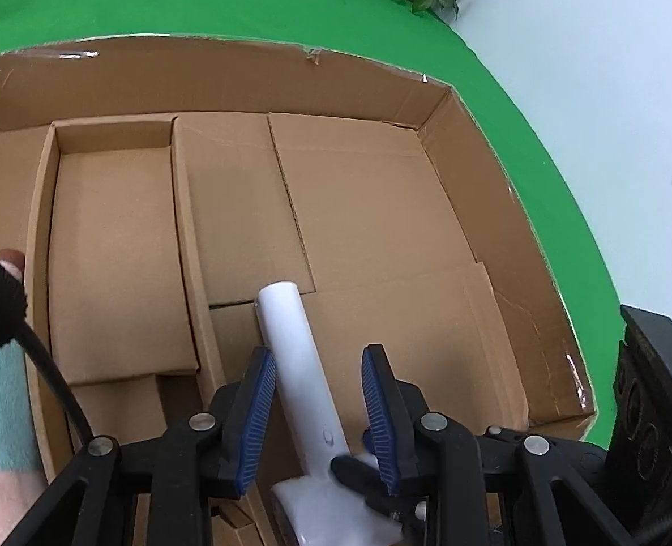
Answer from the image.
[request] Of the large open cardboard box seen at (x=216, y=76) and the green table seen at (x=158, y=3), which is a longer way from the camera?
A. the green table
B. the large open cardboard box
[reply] A
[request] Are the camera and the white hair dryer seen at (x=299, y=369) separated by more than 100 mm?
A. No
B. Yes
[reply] B
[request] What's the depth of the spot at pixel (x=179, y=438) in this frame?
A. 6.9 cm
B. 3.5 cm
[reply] A
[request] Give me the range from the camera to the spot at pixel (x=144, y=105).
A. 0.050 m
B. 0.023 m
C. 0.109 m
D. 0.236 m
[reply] D
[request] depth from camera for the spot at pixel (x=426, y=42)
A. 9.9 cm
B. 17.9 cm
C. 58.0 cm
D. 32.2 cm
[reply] C
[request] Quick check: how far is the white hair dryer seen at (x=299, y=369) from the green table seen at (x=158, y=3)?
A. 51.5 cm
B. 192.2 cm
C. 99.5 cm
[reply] A
